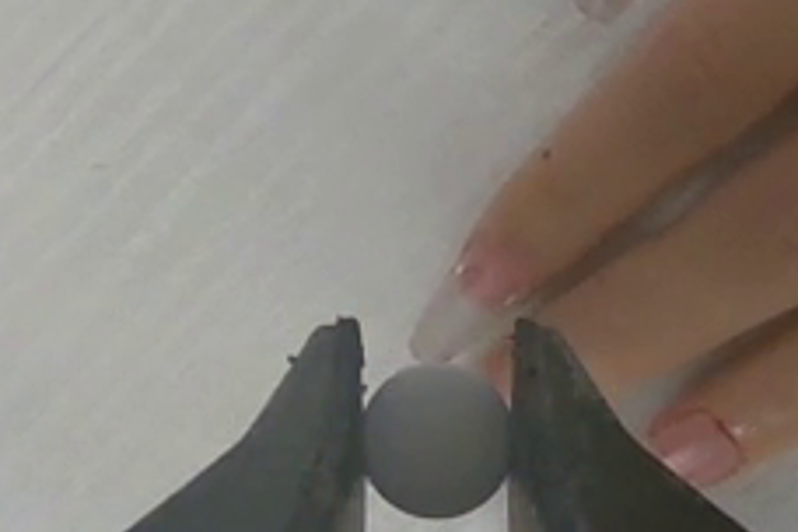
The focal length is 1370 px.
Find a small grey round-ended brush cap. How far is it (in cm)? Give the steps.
Location: (432, 418)
Endpoints: (435, 365), (435, 516)
Span in pixels = 516 - 365 = 151 px
Real span ≈ 1.5 cm
Distance = focal length × real span / span in pixels = 1370 × 1.5 / 151 = 13.6 cm
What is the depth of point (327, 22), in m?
0.19
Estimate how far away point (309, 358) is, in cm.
13.1
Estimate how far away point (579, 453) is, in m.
0.10
